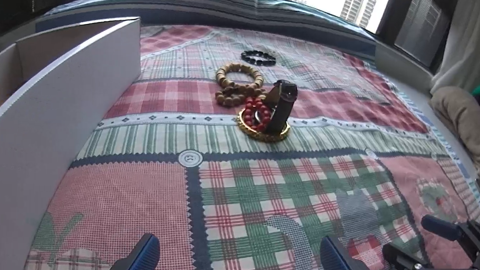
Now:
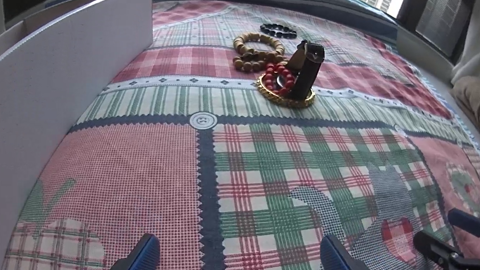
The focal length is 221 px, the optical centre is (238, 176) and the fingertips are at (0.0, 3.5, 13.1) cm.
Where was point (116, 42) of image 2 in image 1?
[108, 79]
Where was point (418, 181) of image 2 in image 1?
[386, 201]
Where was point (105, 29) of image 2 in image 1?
[98, 69]
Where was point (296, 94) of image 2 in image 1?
[272, 129]
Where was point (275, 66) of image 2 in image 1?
[253, 101]
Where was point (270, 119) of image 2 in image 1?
[248, 154]
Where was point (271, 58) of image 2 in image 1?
[251, 92]
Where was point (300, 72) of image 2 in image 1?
[276, 108]
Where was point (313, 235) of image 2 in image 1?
[285, 256]
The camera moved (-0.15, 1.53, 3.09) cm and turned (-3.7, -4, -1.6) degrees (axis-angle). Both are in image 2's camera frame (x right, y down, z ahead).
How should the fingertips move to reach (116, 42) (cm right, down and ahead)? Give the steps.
Match in image 1: (108, 79)
Lens distortion: too large to triangulate
Depth by eye: about 18.6 cm
Right of the camera: about -13.8 cm
Down from the camera: about -15.1 cm
Offset = (right, down, depth) - fingertips = (-13.8, -15.1, 18.6) - (0.0, 3.5, 13.1) = (-13.8, -18.6, 5.5) cm
Between the fingers? no
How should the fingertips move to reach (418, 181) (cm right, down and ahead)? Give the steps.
Match in image 1: (386, 201)
Lens distortion: too large to triangulate
Depth by eye: about 17.5 cm
Right of the camera: about 19.1 cm
Down from the camera: about 0.5 cm
Offset = (right, down, depth) - fingertips = (19.1, 0.5, 17.5) - (0.0, 3.5, 13.1) = (19.1, -3.0, 4.4) cm
Between the fingers? no
